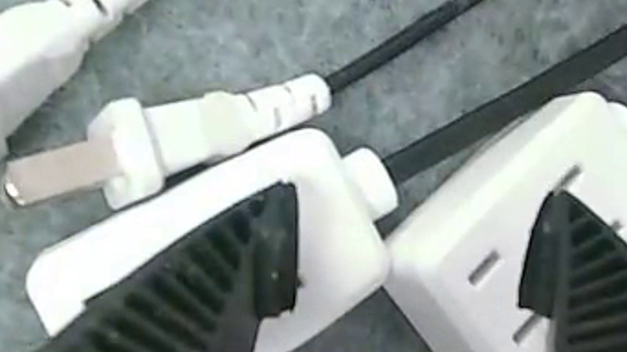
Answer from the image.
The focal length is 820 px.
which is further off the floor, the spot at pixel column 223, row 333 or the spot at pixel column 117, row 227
spot at pixel column 223, row 333

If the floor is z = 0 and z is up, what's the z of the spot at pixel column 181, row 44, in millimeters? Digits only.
0

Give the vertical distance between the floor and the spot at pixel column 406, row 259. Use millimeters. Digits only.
17

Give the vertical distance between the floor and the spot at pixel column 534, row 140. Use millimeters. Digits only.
18

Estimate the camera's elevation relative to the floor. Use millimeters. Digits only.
144

